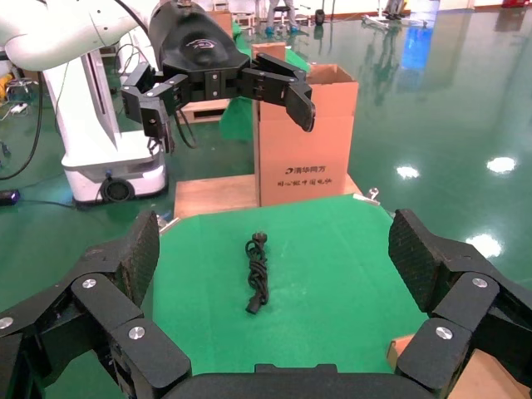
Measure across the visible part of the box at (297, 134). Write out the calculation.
True size ≈ 39.5 cm
Opposite edges: (257, 136), (351, 133)
Size in pixels = √((351 − 257)² + (136 − 133)²) = 94 px
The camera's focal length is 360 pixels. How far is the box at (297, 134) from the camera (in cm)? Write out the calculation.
Distance = focal length × true size ÷ size in pixels = 360 × 39.5 ÷ 94 = 151.3 cm
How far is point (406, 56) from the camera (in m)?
4.397
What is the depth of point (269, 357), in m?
0.622
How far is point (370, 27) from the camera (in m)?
5.671
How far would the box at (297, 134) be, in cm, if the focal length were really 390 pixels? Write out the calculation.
Distance = focal length × true size ÷ size in pixels = 390 × 39.5 ÷ 94 = 163.9 cm
